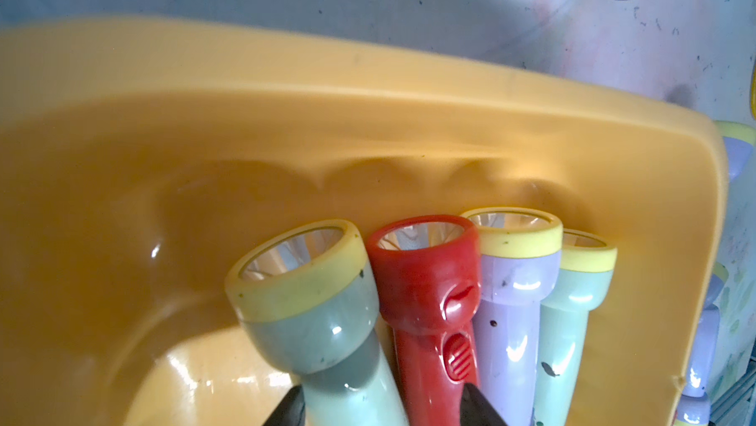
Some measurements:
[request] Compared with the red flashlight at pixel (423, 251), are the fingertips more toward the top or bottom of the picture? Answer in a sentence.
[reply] The fingertips are closer to the bottom edge than the red flashlight at pixel (423, 251).
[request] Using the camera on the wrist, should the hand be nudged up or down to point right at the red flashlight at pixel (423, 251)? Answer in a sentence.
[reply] Nudge it up.
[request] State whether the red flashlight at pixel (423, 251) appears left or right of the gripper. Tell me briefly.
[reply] Easy: right.
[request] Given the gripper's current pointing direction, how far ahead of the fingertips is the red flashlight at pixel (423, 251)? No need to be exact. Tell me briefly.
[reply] 2 cm.
